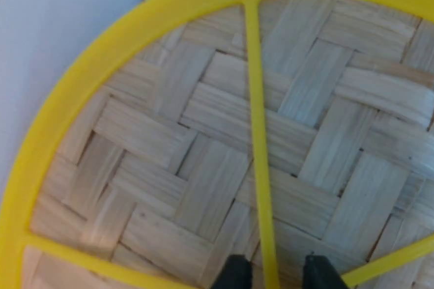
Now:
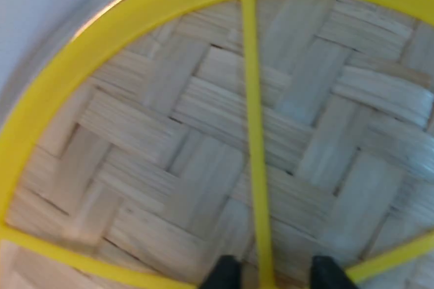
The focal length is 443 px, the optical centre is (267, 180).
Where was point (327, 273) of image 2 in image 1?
on the gripper
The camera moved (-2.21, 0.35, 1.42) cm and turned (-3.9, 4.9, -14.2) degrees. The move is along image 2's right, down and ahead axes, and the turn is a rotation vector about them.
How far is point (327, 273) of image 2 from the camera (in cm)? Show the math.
In image 1: it moves with the camera, so can't triangulate
Depth ~ 10.3 cm
